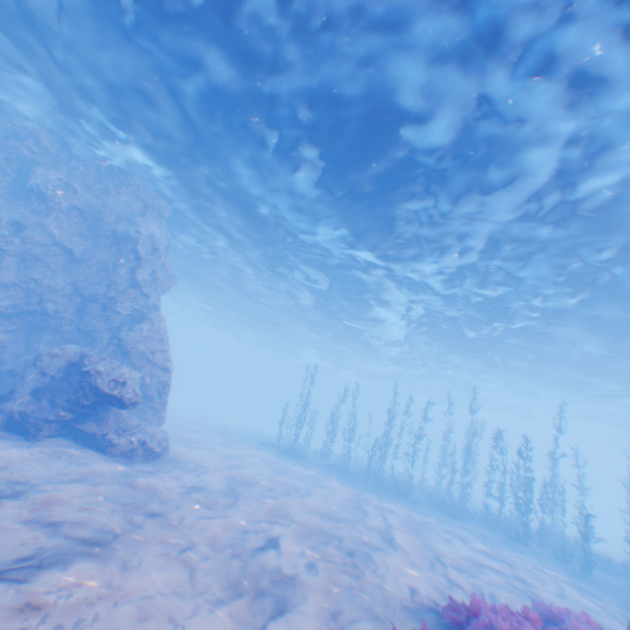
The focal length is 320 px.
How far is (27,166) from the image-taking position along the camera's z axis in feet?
51.5

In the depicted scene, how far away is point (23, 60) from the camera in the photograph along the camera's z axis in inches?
481

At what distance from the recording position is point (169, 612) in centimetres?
448

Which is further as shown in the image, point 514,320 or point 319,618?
point 514,320

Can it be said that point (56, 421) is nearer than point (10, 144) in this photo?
Yes

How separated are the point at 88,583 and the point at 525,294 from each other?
812 inches

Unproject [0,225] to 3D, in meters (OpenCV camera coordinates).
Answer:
(-13.47, -3.82, 13.49)

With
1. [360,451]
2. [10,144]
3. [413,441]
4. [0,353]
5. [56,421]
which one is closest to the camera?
[56,421]

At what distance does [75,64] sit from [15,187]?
7743 millimetres

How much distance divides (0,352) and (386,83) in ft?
58.8

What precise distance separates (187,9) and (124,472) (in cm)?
1372

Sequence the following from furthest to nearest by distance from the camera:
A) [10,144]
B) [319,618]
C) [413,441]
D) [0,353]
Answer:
1. [413,441]
2. [10,144]
3. [0,353]
4. [319,618]

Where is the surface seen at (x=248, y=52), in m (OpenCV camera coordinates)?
(-2.02, -7.98, 9.58)

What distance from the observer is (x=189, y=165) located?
15367 millimetres

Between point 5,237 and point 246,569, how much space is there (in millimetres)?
16261

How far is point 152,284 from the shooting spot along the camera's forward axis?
17.0m

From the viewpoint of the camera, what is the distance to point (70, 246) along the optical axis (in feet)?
48.8

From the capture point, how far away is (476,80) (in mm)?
8570

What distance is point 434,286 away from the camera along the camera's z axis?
19703 mm

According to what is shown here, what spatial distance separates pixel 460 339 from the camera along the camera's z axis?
26.8m

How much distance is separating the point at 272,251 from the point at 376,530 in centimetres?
1648

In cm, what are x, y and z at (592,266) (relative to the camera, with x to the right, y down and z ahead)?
(1237, -218, 1406)

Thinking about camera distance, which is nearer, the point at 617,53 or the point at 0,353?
the point at 617,53
